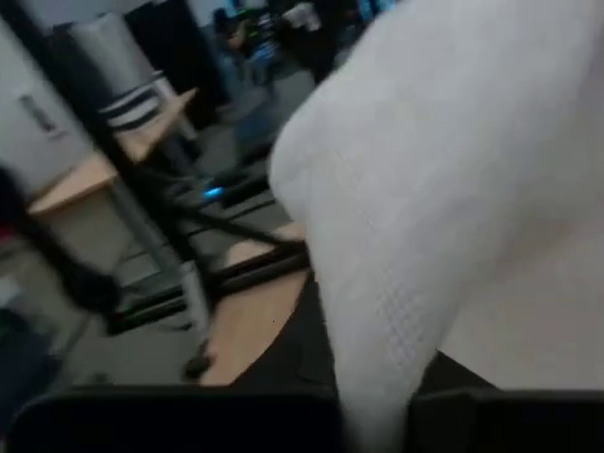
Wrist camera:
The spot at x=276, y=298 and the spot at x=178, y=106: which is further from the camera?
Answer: the spot at x=178, y=106
